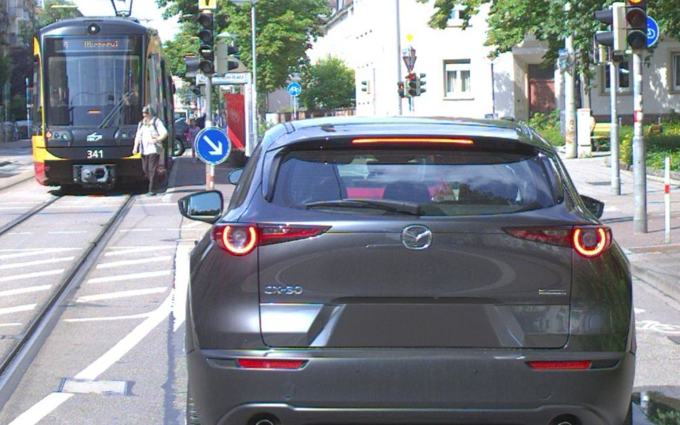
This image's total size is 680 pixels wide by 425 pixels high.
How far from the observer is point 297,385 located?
8.75 metres

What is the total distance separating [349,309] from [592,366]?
0.94 meters

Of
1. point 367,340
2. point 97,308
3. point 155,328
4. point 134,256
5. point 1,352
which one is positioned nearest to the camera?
point 367,340

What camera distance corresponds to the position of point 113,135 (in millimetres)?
44842

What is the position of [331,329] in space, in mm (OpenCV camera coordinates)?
(-34, 436, 8764)

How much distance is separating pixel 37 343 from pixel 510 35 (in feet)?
207

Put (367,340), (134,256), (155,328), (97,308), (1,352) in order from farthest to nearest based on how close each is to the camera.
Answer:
(134,256) > (97,308) > (155,328) > (1,352) > (367,340)

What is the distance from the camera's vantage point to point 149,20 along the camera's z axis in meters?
47.5

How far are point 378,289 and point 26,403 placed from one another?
404 centimetres

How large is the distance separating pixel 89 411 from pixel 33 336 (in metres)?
3.96

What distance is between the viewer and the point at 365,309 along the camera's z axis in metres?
8.77

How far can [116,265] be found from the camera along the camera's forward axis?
77.1 feet

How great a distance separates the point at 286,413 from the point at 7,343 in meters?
7.23

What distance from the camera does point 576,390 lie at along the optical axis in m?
8.77

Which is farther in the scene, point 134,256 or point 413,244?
point 134,256

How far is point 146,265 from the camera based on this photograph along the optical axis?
2363cm

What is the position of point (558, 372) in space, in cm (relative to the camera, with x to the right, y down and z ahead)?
(82, 60, 877)

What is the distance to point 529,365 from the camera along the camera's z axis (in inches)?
343

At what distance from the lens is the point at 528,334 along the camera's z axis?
874 cm

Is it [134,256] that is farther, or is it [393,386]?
[134,256]

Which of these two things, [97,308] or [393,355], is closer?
[393,355]

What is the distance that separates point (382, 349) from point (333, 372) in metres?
0.26

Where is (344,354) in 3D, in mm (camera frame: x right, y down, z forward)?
(18, 525, 8723)
